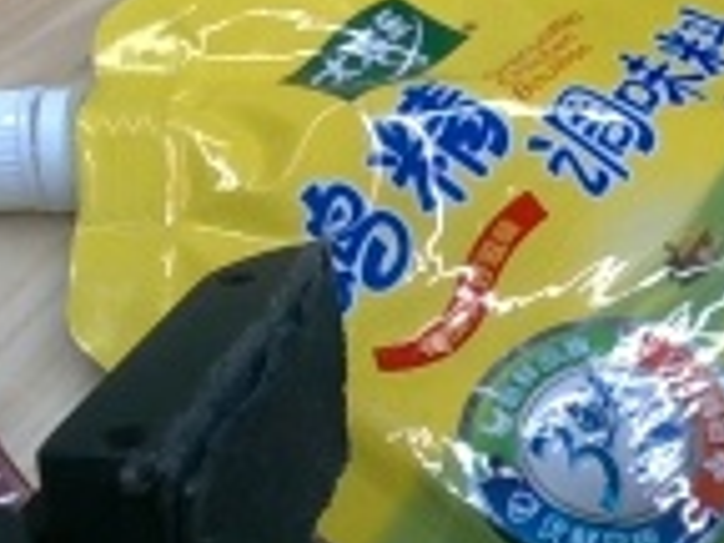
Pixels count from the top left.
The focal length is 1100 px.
How far apart are point (389, 143) and point (118, 279) in real space, point to point, in centimetres? Digits only. 4.9
What's the depth to point (389, 143), in centimetres? Digits only. 19.2
Estimate the camera's range to point (198, 193). Give it in centimetres. Digits only. 19.2
Which is further off, point (2, 470) or point (52, 354)? point (52, 354)
Which object lies further away from the lens, point (118, 279) or point (681, 379)? point (118, 279)
Find the real distance, not the image one, between point (198, 193) and point (52, 354). Give it in centimetres. Digits only. 3.4
